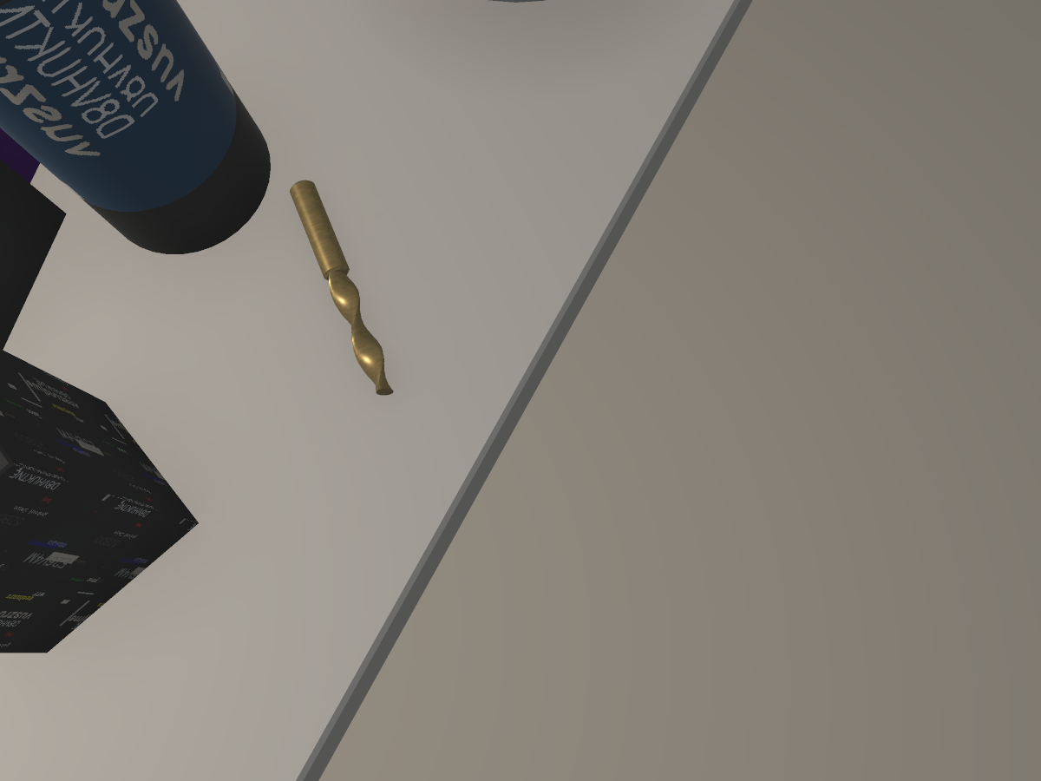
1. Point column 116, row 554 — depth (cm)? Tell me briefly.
Maybe 32.7cm.
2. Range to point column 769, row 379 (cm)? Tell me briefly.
It's about 103.8cm away.
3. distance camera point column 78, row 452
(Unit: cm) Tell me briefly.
Around 29.6cm.
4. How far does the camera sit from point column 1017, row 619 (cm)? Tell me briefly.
94.7cm, roughly.
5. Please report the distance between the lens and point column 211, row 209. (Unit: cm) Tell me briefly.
Depth: 36.9cm.
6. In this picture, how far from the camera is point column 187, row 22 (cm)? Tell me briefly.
Looks like 32.4cm.
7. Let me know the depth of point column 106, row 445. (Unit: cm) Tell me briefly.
Roughly 32.9cm from the viewpoint.
